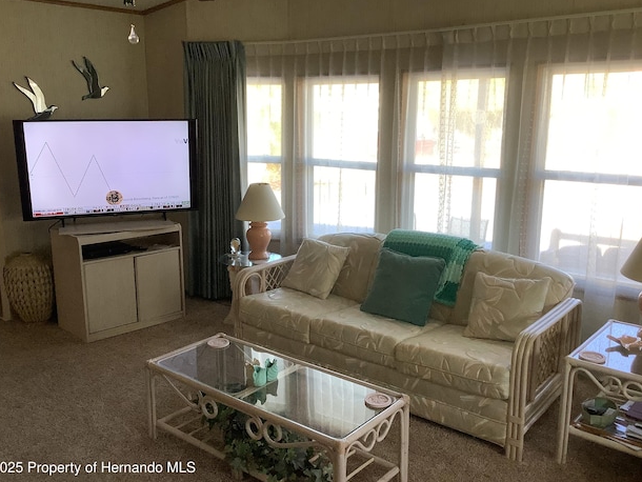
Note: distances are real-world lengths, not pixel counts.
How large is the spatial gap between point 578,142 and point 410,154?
1.12m

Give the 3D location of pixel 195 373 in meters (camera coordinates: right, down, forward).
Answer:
(-0.62, 0.65, 2.97)

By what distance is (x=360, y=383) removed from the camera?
279 centimetres

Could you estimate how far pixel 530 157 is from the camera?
3663mm

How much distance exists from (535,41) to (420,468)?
8.20 ft

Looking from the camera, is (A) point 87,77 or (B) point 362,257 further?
(A) point 87,77

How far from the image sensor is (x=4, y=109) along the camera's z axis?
4.58 meters

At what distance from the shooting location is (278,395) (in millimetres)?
2776

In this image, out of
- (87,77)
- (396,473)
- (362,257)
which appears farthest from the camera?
(87,77)

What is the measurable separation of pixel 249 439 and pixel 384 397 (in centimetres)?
64

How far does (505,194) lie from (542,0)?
116 centimetres

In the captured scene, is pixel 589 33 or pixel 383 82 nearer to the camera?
pixel 589 33

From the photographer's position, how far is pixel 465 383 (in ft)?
9.75

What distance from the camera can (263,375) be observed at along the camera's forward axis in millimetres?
2892

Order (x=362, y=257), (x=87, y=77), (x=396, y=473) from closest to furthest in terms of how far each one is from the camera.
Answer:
(x=396, y=473) < (x=362, y=257) < (x=87, y=77)

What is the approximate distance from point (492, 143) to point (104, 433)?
2.83 metres

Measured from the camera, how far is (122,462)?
2878mm

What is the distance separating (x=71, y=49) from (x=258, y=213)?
2144 millimetres

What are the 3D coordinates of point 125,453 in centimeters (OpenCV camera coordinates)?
(-96, 104, 295)

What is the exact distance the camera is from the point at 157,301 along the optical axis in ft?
15.6

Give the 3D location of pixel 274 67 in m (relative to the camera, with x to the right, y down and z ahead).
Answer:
(-0.37, -1.38, 4.78)

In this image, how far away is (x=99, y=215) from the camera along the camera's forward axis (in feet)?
15.0

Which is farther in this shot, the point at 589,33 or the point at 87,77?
the point at 87,77
